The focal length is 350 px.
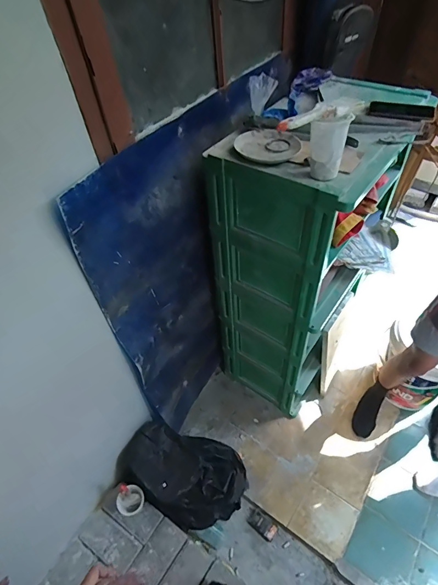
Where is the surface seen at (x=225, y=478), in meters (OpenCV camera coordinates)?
(0.026, 0.700, 1.311)

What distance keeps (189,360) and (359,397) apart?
0.810 meters

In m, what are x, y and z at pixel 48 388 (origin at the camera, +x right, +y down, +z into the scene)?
(-0.477, 0.268, 0.971)

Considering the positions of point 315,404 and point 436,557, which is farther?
point 315,404

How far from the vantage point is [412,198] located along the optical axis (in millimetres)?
2478

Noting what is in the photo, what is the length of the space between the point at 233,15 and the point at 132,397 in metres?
1.195

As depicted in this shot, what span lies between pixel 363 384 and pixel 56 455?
4.259 feet

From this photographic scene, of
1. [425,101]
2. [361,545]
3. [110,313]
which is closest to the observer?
[110,313]

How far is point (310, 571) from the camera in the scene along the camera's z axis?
126.1cm

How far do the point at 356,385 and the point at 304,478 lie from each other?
49.5 centimetres

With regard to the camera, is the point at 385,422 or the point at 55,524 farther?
the point at 385,422

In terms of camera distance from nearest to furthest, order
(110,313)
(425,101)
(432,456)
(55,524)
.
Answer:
(110,313)
(425,101)
(55,524)
(432,456)

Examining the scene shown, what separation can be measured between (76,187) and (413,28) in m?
2.174

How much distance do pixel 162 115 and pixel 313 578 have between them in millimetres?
1588

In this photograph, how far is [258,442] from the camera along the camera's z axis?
1535mm

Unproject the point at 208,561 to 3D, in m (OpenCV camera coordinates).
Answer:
(-0.036, 0.951, 1.228)

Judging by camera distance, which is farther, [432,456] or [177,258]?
[432,456]

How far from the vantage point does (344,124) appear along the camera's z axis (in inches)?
27.51

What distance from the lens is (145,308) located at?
1038mm

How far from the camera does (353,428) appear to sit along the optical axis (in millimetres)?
1539

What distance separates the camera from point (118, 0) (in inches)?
29.17

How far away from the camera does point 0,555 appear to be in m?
1.037

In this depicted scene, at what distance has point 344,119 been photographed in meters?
0.699
